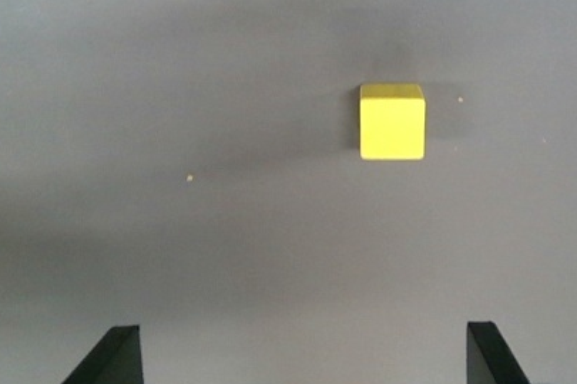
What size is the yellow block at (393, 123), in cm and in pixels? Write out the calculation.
True span: about 6.0 cm
Edge pixels: (393, 84), (393, 160)
Span in the image = 160 - 84 = 76 px
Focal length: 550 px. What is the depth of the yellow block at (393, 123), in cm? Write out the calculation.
Distance from the camera = focal length * true span / span in the image = 550 * 6.0 / 76 = 43.4 cm
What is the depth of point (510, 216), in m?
0.493
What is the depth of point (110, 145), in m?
0.491
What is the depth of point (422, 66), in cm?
45.3
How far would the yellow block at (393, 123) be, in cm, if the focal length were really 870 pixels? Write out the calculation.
Distance from the camera = focal length * true span / span in the image = 870 * 6.0 / 76 = 68.7 cm
